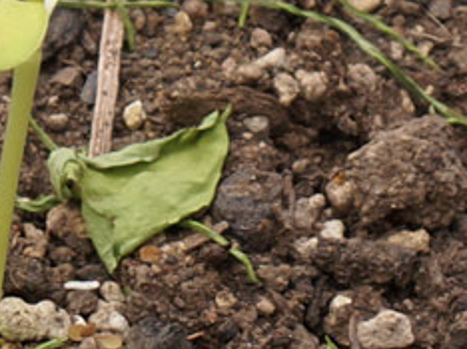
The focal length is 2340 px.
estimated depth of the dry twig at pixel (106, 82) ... 40.5 cm
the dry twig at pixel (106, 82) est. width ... 0.3 cm
